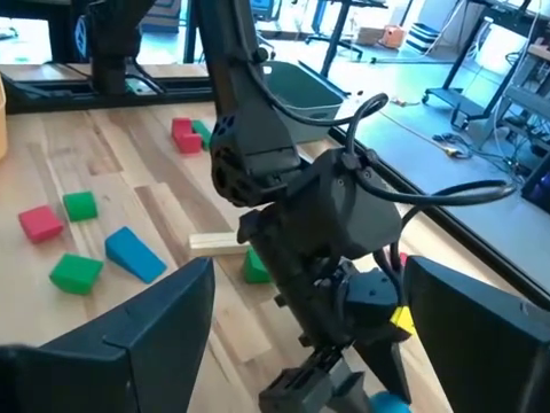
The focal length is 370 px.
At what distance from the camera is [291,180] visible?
0.288m

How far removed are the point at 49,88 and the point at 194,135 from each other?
0.259 metres

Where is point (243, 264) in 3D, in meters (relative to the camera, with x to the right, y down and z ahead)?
(-0.037, 0.068, 0.440)

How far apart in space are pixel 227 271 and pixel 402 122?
3.007 meters

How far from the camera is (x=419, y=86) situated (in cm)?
380.4

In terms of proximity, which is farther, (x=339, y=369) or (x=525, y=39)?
(x=525, y=39)

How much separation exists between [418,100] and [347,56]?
0.968m

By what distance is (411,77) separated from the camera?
157.22 inches

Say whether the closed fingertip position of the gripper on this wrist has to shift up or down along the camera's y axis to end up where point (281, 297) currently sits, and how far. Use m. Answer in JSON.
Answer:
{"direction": "down", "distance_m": 0.060}

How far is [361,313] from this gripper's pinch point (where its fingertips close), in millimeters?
203

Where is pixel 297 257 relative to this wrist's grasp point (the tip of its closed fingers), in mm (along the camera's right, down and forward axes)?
(6, 22, 188)

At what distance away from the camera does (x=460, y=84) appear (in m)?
3.657

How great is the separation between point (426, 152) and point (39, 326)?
286.8cm

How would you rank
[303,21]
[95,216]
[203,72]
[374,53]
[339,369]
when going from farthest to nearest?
1. [374,53]
2. [303,21]
3. [203,72]
4. [95,216]
5. [339,369]

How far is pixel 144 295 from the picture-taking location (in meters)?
0.080

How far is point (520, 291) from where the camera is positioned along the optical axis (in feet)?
1.691

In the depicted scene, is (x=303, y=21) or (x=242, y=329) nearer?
(x=242, y=329)

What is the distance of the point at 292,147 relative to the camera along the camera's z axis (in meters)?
0.336

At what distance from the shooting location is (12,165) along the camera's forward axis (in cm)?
48.0

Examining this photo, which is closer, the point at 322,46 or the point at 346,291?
the point at 346,291

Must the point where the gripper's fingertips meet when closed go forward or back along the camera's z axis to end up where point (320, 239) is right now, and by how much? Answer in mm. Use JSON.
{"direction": "forward", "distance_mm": 148}

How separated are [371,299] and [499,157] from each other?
321.4 cm

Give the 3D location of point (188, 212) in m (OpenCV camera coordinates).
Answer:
(-0.112, 0.008, 0.487)

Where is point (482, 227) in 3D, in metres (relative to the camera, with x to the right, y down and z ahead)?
(1.257, 0.129, 2.240)

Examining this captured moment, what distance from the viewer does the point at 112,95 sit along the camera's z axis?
0.636 m

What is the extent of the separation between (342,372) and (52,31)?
100.3 centimetres

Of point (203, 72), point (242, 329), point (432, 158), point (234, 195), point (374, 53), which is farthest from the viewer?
point (374, 53)
